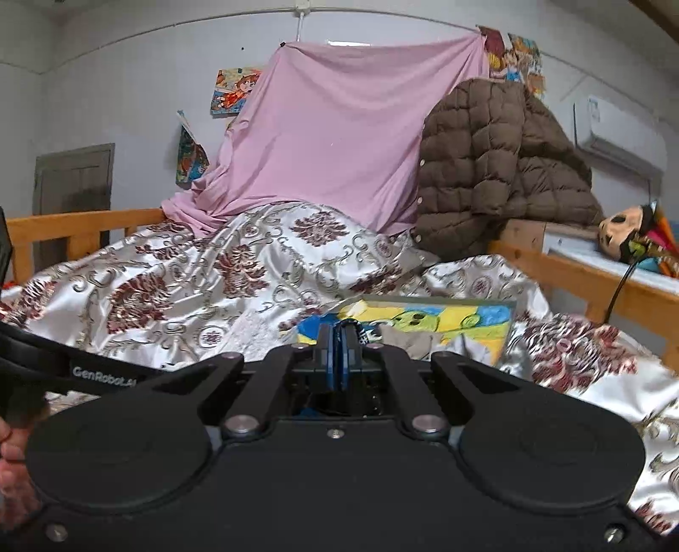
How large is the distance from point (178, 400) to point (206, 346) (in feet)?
1.671

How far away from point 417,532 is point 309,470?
2.2 centimetres

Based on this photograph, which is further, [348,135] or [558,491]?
[348,135]

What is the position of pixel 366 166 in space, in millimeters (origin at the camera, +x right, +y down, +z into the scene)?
(76, -401, 1207)

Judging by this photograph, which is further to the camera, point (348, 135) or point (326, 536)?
point (348, 135)

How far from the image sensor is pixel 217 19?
1338mm

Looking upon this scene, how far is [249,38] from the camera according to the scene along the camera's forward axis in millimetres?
1359

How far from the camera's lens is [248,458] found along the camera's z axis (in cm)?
4.9

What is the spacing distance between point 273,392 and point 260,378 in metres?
0.010

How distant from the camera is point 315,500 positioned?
41 mm

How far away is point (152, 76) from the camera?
1407 mm

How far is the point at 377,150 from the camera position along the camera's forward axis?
120.6 cm

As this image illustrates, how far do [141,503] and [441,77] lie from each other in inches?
60.90

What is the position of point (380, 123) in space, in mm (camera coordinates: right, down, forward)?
(136, -593, 1206)

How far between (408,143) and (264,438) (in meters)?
1.300

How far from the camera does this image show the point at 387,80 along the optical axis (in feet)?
3.962

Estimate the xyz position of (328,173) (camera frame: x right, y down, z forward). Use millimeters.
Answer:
(-70, -372, 1204)

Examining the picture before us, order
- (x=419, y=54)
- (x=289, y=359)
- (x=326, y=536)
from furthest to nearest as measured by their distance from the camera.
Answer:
(x=419, y=54) → (x=289, y=359) → (x=326, y=536)

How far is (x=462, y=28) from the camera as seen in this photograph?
4.172ft

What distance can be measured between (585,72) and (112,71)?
3003mm

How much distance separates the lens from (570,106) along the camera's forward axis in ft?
4.116

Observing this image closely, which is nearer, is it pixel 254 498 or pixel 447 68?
pixel 254 498

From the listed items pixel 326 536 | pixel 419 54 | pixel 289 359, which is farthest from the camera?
pixel 419 54
